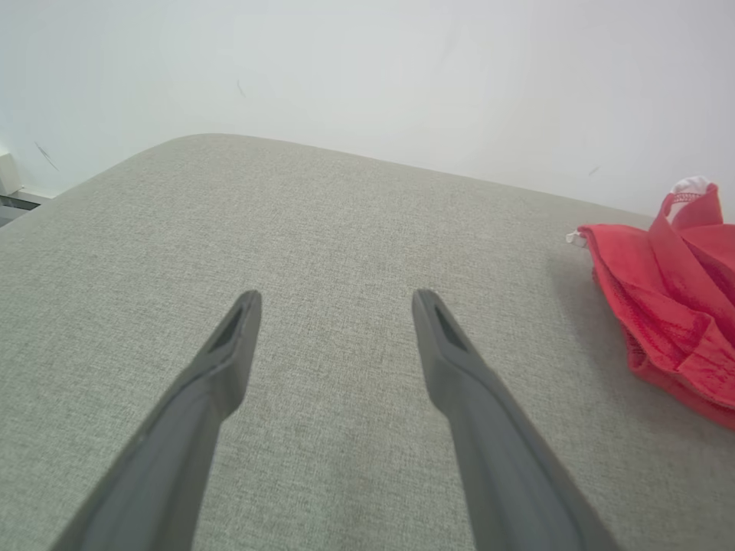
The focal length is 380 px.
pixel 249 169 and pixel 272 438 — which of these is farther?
pixel 249 169

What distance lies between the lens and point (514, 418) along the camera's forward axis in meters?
0.07

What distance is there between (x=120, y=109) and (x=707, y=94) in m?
0.93

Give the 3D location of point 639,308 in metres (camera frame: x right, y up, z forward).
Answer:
(0.154, -0.019, 0.219)

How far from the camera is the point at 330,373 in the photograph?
7.75 inches

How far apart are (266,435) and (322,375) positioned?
0.04m

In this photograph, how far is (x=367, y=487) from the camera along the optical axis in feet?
0.53

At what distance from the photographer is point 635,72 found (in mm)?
539

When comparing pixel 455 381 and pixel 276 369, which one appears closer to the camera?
pixel 455 381

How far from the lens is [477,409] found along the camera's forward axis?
0.244 ft

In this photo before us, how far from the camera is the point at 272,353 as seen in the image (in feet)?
0.66

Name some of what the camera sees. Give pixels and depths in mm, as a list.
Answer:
- garment (707,305): 215 mm

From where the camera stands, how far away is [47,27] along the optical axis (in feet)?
1.89

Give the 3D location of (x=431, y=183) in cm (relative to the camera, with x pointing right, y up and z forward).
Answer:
(6.9, 10.0, 41.4)

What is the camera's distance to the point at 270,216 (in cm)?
30.1

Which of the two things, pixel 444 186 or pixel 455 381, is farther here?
pixel 444 186

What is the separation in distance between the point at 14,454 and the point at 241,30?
0.62 meters

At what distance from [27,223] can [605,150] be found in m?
0.73
